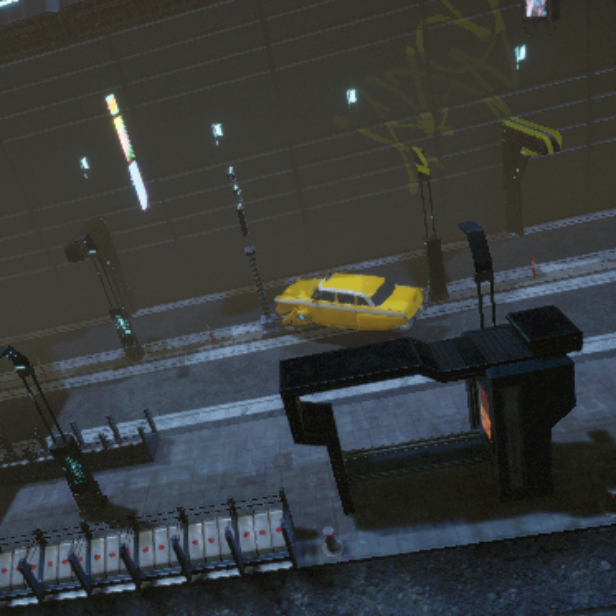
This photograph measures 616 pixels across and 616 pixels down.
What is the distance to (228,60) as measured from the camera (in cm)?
1999

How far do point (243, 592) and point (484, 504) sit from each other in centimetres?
567

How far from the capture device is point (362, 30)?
1998 cm

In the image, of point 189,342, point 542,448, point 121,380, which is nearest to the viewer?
point 542,448

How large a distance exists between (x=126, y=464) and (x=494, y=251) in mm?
16645

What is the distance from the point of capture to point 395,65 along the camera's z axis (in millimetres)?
20902

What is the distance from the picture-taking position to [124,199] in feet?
73.1

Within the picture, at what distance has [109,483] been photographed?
15.1 m

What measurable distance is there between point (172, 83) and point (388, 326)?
1279cm

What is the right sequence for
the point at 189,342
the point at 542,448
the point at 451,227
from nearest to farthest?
the point at 542,448 → the point at 189,342 → the point at 451,227

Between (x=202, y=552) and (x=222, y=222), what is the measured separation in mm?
14492

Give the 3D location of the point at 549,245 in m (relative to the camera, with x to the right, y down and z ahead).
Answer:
(9.58, -2.67, 22.65)

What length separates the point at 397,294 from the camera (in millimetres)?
17979

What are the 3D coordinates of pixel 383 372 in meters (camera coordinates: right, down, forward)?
(1.46, 1.25, 11.15)

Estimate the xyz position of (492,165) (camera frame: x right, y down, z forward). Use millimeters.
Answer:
(7666, -6113, 23084)

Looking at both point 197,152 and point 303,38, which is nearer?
point 303,38

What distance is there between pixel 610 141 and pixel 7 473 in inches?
1010

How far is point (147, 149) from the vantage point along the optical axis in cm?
2155

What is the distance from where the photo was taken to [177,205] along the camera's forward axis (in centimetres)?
2264

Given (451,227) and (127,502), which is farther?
(451,227)

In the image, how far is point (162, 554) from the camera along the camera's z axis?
12.3 metres

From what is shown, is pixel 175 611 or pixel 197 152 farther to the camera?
pixel 197 152

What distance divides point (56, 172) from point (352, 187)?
13.0m
